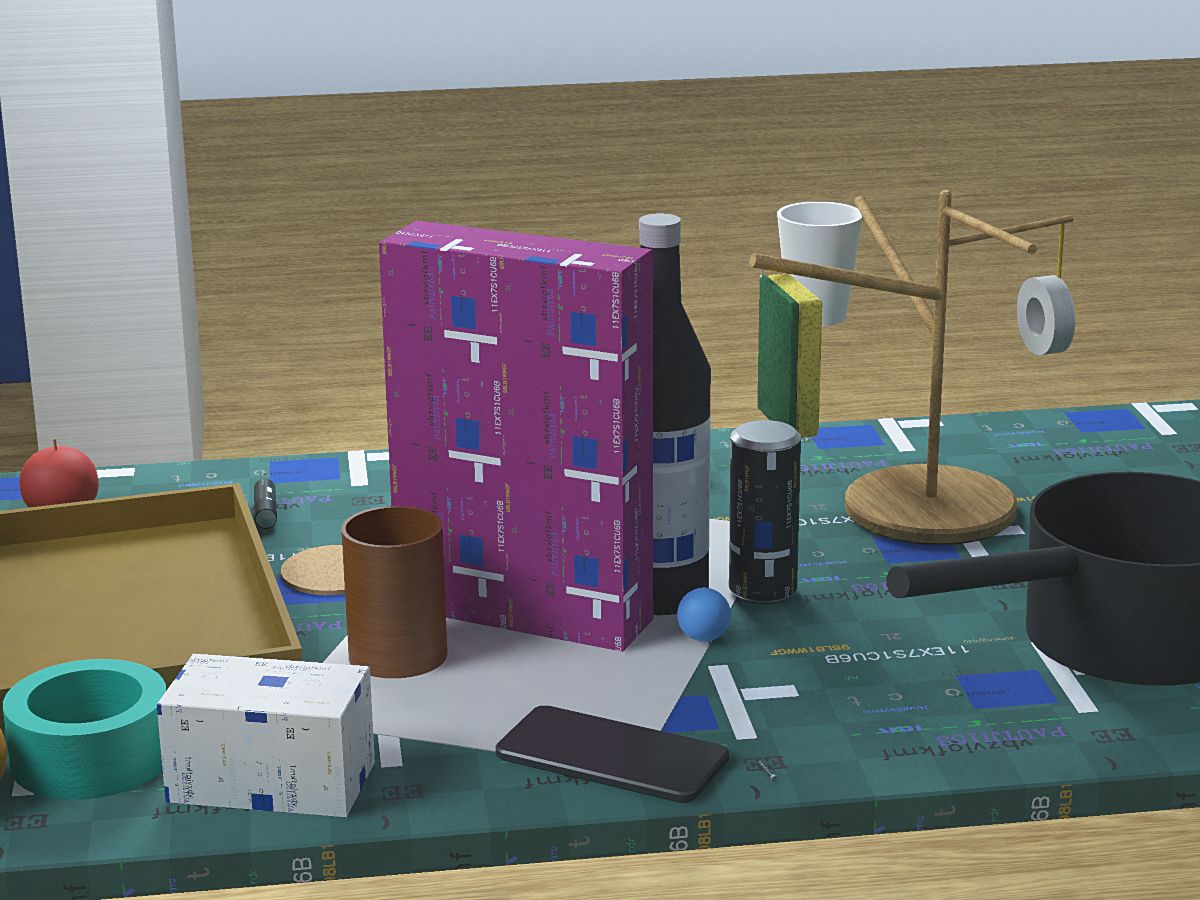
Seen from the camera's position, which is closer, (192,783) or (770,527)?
(192,783)

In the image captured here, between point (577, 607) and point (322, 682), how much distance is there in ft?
0.85

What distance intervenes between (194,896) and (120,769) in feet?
3.73

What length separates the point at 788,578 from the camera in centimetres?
177.8

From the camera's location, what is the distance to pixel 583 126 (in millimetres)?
5794

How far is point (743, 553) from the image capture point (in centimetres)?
176.8

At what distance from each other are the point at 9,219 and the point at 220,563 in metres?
2.35

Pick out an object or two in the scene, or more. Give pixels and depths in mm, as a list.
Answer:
- cup [824,246]: 1990 mm
- mug [395,591]: 1650 mm

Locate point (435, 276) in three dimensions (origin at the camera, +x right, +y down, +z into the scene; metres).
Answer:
(-0.117, -0.124, 1.661)

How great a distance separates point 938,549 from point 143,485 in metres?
0.68

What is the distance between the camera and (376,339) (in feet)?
14.25

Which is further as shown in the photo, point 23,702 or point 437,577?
point 437,577

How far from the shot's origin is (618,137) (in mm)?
5692

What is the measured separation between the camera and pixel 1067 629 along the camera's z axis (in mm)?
1674

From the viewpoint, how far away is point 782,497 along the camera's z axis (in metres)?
1.75

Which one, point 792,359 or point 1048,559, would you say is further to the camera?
point 792,359

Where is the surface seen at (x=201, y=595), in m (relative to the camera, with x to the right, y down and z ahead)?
(-0.308, 0.113, 1.800)

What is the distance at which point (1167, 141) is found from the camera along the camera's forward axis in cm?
560.9
